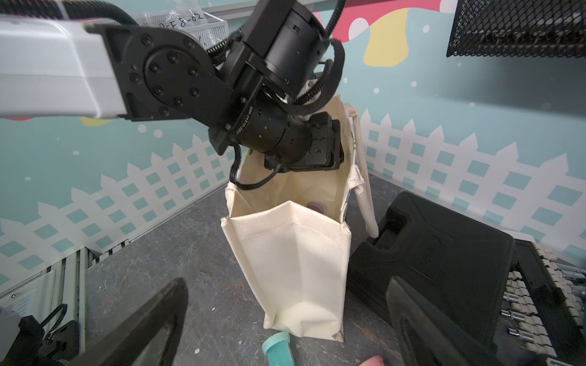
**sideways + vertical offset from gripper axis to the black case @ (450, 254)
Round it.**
26 centimetres to the right, 17 centimetres down

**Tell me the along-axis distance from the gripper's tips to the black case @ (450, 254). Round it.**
19 centimetres

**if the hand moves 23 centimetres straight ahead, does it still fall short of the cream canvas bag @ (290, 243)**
no

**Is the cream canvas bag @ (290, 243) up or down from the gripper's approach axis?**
down

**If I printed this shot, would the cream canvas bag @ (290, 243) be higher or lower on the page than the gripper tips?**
higher

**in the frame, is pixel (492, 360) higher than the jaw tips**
no

